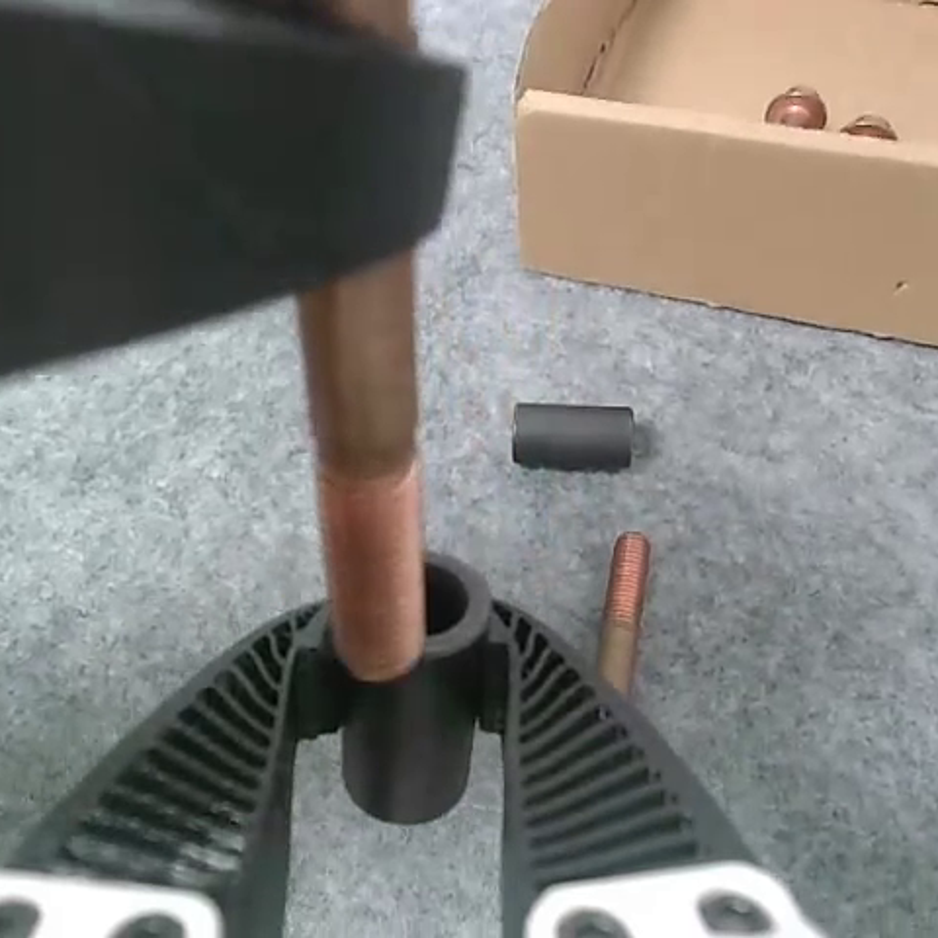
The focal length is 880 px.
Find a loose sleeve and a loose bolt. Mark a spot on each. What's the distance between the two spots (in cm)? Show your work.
Loose sleeve: at (569, 432), depth ≈ 25.2 cm
Loose bolt: at (622, 610), depth ≈ 23.0 cm
Gap in the image plane ≈ 4.9 cm
Depth gap = 25.2 - 23.0 = 2.2 cm
Straight-line distance = √(gap in the image plane² + depth gap²) = √(4.9² + 2.2²) = 5.4 cm
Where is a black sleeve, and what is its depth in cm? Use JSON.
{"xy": [403, 753], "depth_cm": 12.1}
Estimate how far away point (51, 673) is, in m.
0.242
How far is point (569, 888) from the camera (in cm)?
7.8
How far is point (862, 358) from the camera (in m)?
0.277
